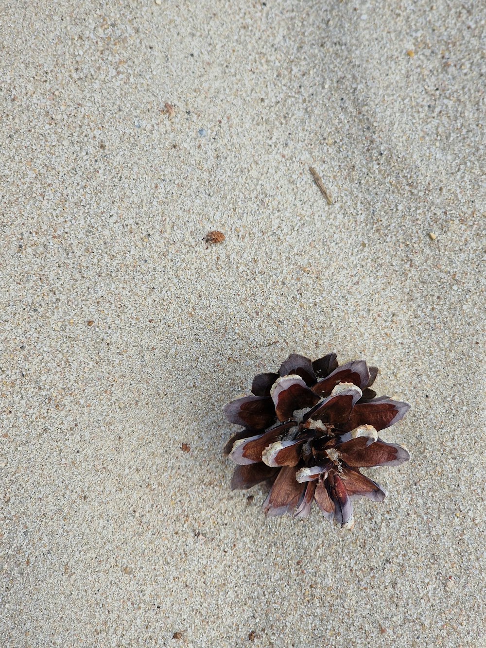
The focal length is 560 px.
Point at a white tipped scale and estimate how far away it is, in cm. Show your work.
Position in the image: (285, 451)
Opposite edges: (262, 461), (308, 439)
Size in the image = √((308 − 262)² + (461 − 439)²) = 51 px
Physical size ≈ 1.7 cm
Distance = focal length × physical size / size in the image = 560 × 1.7 / 51 = 18.7 cm
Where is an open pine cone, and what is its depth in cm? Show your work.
Position in the image: (314, 436)
Opposite edges: (233, 461), (408, 405)
Size in the image = √((408 − 233)² + (461 − 405)²) = 184 px
Physical size ≈ 6.4 cm
Distance = focal length × physical size / size in the image = 560 × 6.4 / 184 = 19.5 cm
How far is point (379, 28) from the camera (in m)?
0.228
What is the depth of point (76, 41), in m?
0.226
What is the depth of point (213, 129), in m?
0.228
